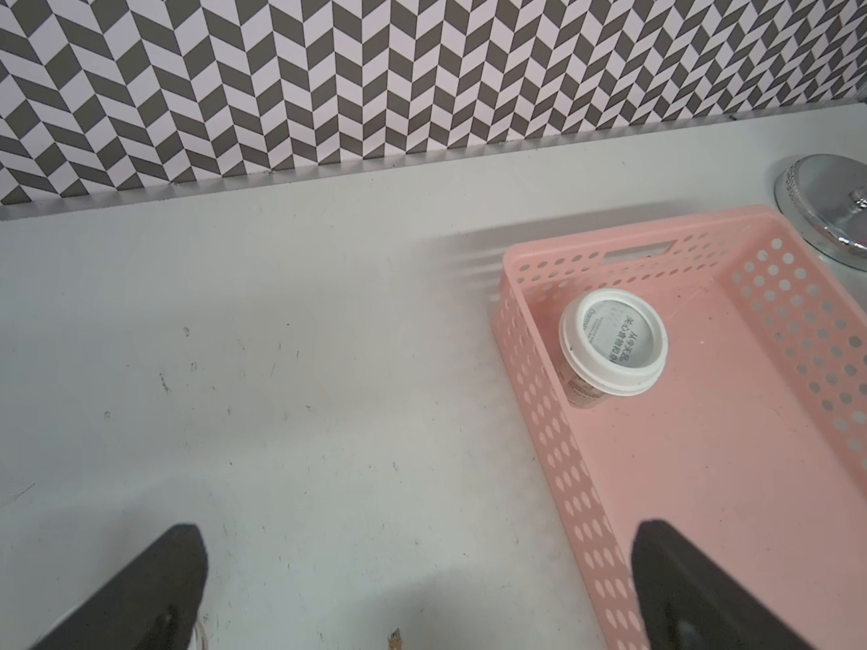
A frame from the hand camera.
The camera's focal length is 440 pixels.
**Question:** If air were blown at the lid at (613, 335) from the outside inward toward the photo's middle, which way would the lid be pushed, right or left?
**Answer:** left

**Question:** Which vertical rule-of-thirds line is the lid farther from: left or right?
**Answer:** left

